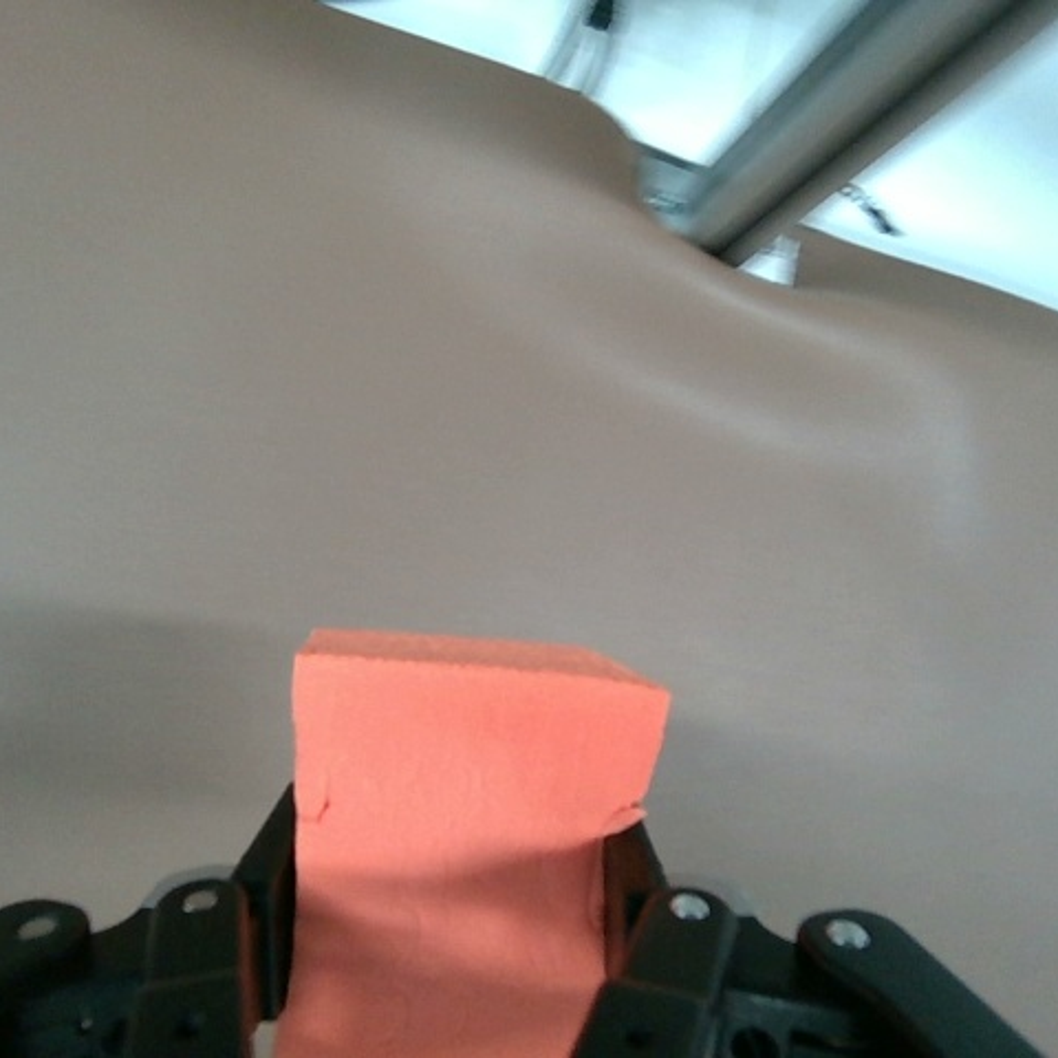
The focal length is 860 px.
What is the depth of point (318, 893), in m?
0.132
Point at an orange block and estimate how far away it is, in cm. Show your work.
Position in the image: (470, 770)
Edge pixels: (299, 843), (601, 857)
Size in pixels = sqrt((601 - 299)^2 + (857 - 843)^2) = 302 px
True size ≈ 4.8 cm
Distance = focal length * true size / size in pixels = 860 * 4.8 / 302 = 13.7 cm
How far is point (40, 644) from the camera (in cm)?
30.9
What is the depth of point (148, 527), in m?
0.324
